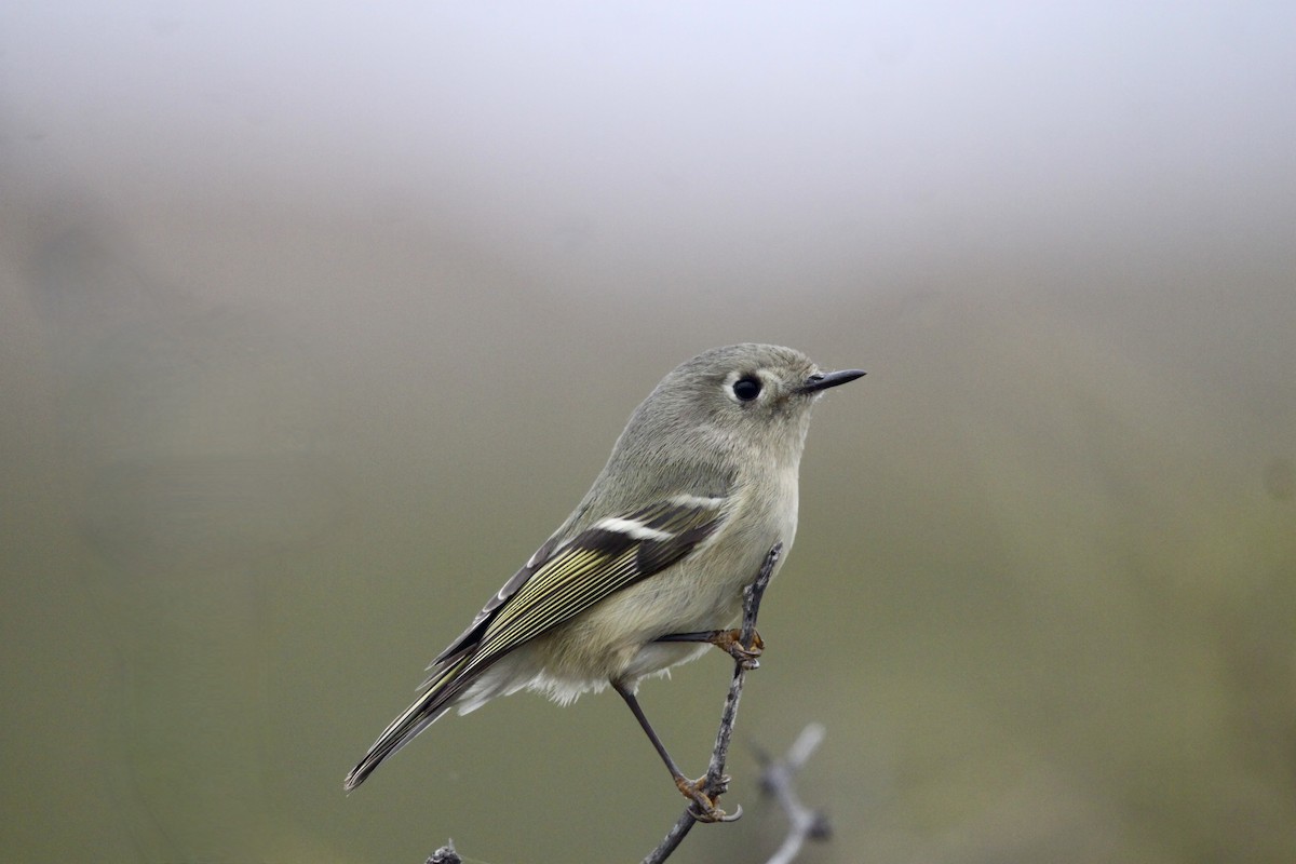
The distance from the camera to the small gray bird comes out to 212 millimeters.
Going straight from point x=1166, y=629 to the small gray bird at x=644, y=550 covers 88 millimeters.
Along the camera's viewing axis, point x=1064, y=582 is 258 millimeters out.
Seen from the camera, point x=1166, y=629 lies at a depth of 238 millimeters.
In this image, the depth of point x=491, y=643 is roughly 208 millimeters.
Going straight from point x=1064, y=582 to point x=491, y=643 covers 106 millimeters.
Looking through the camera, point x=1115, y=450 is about 263 millimeters away.
